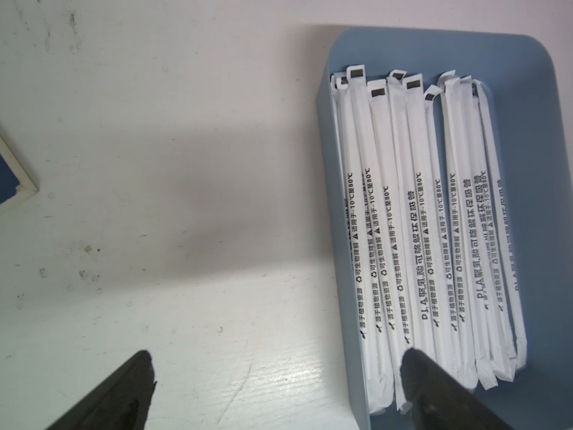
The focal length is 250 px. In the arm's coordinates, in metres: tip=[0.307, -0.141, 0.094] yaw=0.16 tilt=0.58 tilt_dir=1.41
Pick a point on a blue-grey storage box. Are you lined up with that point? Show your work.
Blue-grey storage box: pixel (550, 194)
Going straight down, the gripper lands at: (260, 306)
Offset right in the picture ≈ 0.230 m
Offset up in the picture ≈ 0.077 m
Picture right, in the arm's axes = (cos(yaw), sin(yaw)) = (cos(0.16), sin(0.16)) = (0.987, 0.159)
Picture up, in the arm's axes = (-sin(yaw), cos(yaw)) = (-0.159, 0.987)
Move = offset right × picture right + offset up × picture up = 0.230 × (0.987, 0.159) + 0.077 × (-0.159, 0.987) = (0.215, 0.113) m
Goal = tip + move = (0.307, -0.141) + (0.215, 0.113) = (0.522, -0.028) m
Distance to move = √(0.215² + 0.113²) = 0.243 m
Lined up (within 0.02 m)? 0.243 ≥ 0.02, so no
